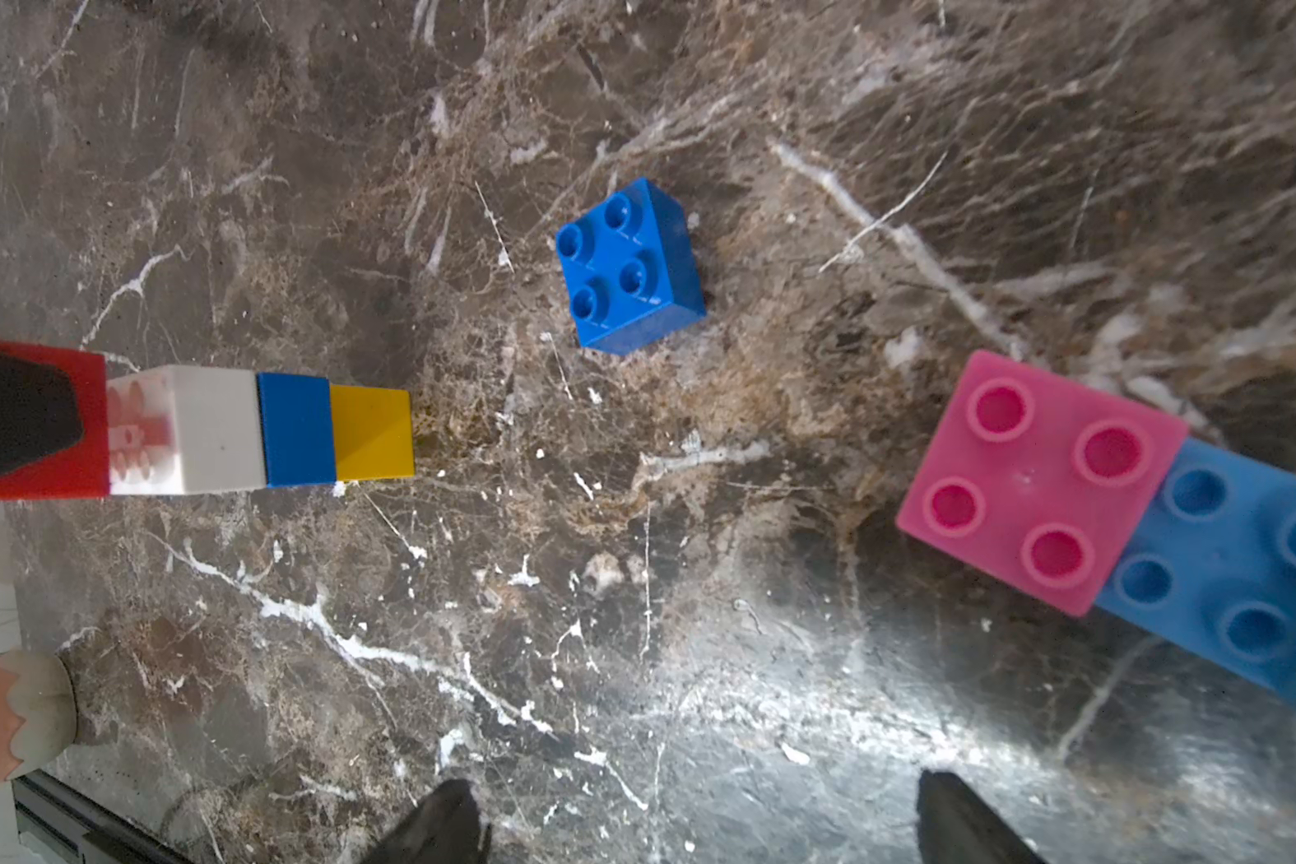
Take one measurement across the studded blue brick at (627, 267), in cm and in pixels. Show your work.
Real size ~ 3.5 cm
Endpoints: (566, 282), (691, 252)
Apparent size = sqrt((691 - 566)**2 + (282 - 252)**2) = 129 px
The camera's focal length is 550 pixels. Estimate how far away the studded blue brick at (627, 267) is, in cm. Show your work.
Distance = focal length * real size / apparent size = 550 * 3.5 / 129 = 14.9 cm
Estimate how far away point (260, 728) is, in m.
0.297
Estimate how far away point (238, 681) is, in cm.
30.3
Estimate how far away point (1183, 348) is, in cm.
11.0
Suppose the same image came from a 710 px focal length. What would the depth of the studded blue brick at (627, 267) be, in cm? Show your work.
Distance = focal length * real size / apparent size = 710 * 3.5 / 129 = 19.3 cm
